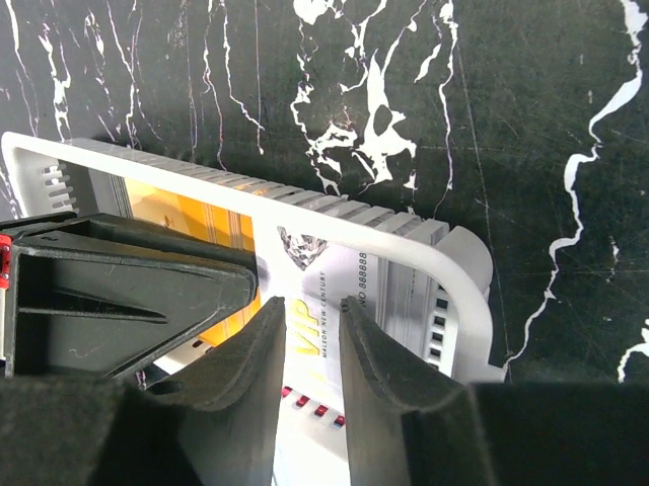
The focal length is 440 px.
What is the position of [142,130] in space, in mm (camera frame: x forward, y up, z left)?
(226, 59, 94)

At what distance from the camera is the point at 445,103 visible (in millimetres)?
132

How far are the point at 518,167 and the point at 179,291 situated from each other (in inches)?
4.69

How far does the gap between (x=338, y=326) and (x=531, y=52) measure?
0.104 m

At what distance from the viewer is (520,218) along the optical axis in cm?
13.1

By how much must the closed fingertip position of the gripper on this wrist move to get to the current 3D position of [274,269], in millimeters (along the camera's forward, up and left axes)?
(20, 10, 15)

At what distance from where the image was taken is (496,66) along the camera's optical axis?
120mm

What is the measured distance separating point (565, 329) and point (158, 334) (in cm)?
13.9

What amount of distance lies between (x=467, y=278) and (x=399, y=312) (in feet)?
0.157

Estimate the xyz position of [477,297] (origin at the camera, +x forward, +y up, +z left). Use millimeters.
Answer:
(103, -13, -36)

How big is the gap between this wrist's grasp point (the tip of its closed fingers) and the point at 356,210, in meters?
0.035

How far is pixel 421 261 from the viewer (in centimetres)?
10.7

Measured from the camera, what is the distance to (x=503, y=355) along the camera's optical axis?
0.152m

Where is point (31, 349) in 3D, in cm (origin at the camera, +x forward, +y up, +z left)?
(15.7, -3.9, 10.7)

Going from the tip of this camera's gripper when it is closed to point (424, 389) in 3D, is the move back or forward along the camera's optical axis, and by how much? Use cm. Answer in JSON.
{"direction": "back", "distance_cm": 7.6}

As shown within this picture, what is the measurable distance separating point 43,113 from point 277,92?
209 mm

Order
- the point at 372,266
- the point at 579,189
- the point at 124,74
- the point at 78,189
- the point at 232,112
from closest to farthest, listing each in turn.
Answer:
the point at 579,189
the point at 372,266
the point at 232,112
the point at 124,74
the point at 78,189

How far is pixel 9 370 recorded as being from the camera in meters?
0.153

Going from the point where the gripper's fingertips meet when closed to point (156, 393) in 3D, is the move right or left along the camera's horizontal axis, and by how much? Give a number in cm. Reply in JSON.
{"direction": "left", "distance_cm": 2.2}

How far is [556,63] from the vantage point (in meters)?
0.112

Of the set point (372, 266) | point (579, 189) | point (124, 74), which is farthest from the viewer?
point (124, 74)

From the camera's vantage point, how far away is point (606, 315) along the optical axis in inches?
5.00

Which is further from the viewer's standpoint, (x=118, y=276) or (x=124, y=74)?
(x=124, y=74)

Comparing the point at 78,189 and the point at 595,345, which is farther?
the point at 78,189

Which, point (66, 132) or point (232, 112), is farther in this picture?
point (66, 132)

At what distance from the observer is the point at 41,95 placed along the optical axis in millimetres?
278

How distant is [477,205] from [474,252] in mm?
16
